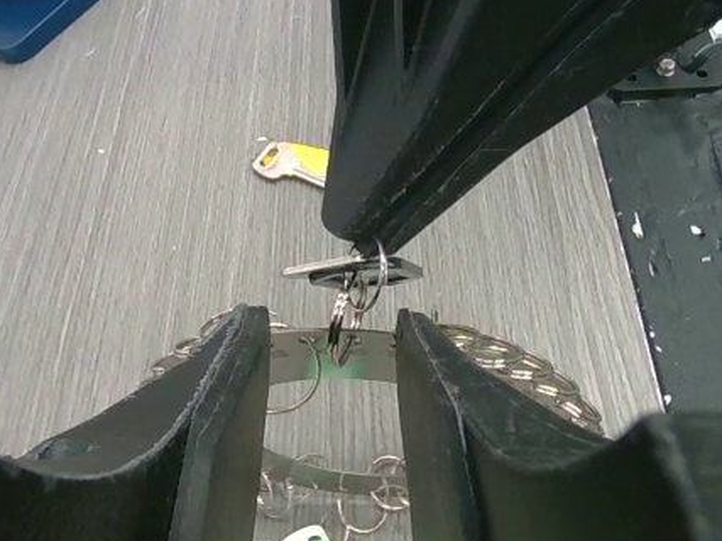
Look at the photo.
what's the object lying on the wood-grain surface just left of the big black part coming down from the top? A key
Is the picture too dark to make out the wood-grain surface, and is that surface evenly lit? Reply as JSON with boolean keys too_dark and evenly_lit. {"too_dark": false, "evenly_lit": true}
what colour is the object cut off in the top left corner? Dark blue
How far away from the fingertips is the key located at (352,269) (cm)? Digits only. 1.6
